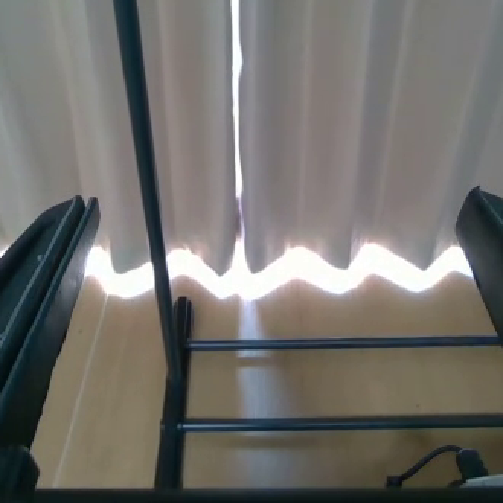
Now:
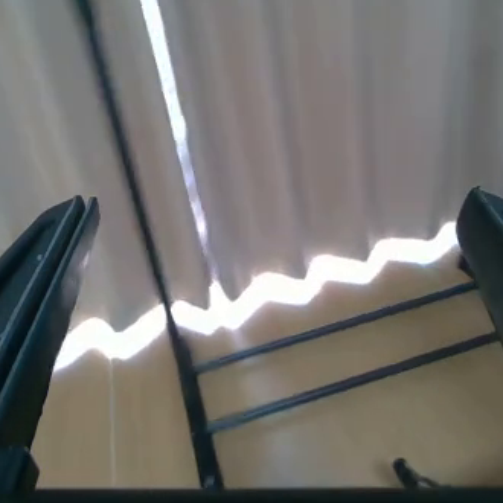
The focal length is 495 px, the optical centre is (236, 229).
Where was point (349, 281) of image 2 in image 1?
[399, 283]
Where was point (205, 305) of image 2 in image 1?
[221, 269]
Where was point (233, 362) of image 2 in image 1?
[235, 349]
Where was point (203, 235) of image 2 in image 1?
[239, 189]
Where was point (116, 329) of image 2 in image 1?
[117, 270]
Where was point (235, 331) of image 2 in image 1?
[250, 304]
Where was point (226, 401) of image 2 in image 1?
[215, 394]
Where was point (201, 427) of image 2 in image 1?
[176, 422]
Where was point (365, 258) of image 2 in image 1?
[425, 266]
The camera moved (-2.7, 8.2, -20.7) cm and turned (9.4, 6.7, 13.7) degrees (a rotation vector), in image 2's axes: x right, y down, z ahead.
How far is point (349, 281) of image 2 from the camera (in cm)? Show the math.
Match in image 1: (399, 283)
Lens distortion: small
Corrected for the turn = (399, 283) rotated by (-9.4, -6.7, -13.7) degrees = (358, 330)
Parallax in y = 330 - 281 = 49 px
Pixels from centre = 330 - 229 = 101 px
Depth = (focal length * move down - pixels from centre * move ahead) / parallax = (495 * 8.2 - 101 * (-20.7)) / 49 = (4059 - (-2090.7)) / 49 = 6149.7 / 49 = 125.5 cm
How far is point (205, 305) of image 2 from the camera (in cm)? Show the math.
Match in image 1: (221, 269)
Lens distortion: small
Corrected for the turn = (221, 269) rotated by (-9.4, -6.7, -13.7) degrees = (182, 362)
Parallax in y = 362 - 305 = 57 px
Pixels from centre = 362 - 229 = 133 px
Depth = (focal length * move down - pixels from centre * move ahead) / parallax = (495 * 8.2 - 133 * (-20.7)) / 57 = (4059 - (-2753.1)) / 57 = 6812.1 / 57 = 119.5 cm
